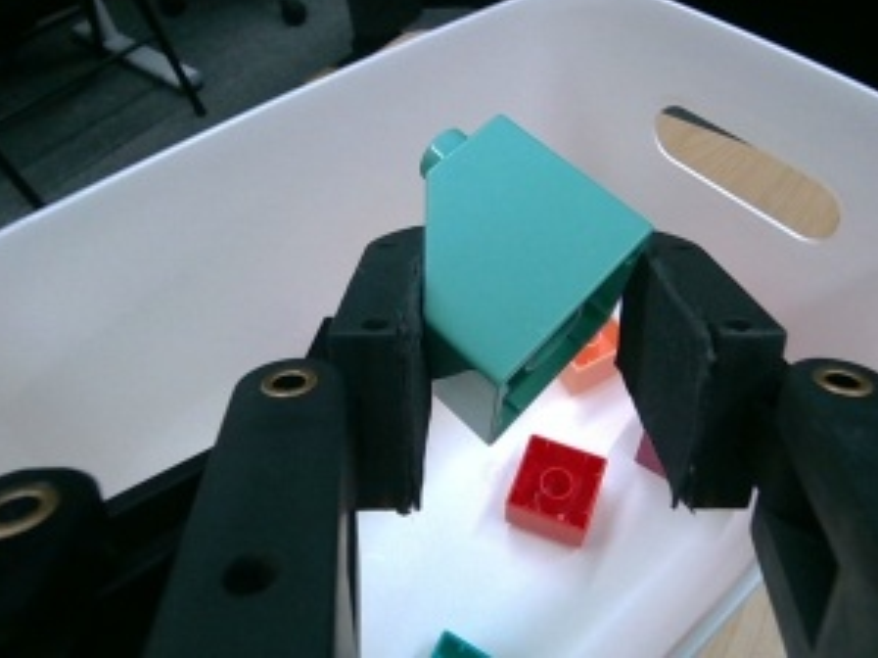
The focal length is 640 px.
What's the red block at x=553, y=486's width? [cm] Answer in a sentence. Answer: In reality, the red block at x=553, y=486 is 3.1 centimeters wide.
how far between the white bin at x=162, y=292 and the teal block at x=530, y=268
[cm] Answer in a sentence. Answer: A straight line from the white bin at x=162, y=292 to the teal block at x=530, y=268 would be 15.5 centimeters long.
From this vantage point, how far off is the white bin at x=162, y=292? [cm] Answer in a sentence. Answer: Seen from the camera, the white bin at x=162, y=292 lies at a depth of 20.7 centimeters.
